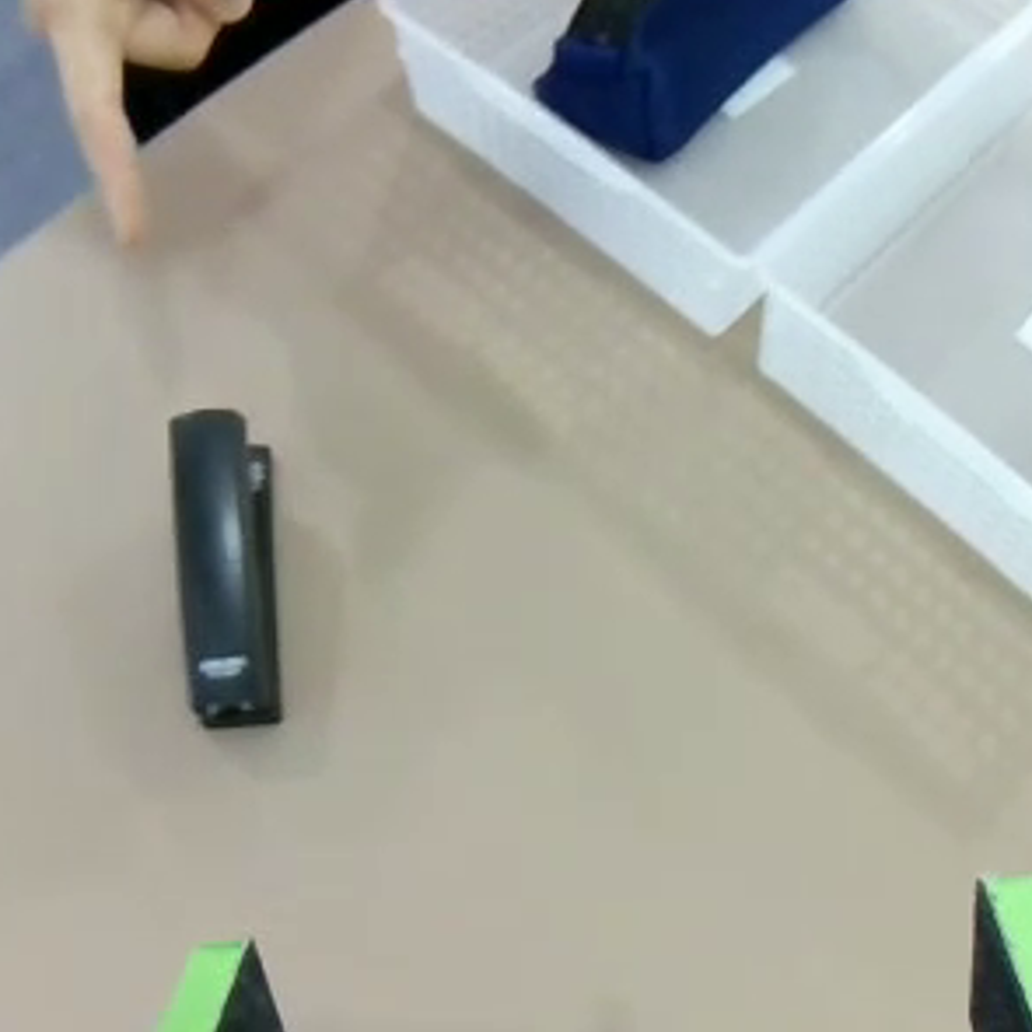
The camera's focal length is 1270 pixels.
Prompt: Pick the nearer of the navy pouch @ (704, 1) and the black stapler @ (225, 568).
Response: The black stapler is in front.

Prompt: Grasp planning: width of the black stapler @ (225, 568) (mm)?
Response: I'd estimate 37 mm.

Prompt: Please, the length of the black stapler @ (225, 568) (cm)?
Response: I'd say 12 cm.

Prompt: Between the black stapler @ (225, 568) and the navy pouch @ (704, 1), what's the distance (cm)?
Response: Looks like 34 cm.

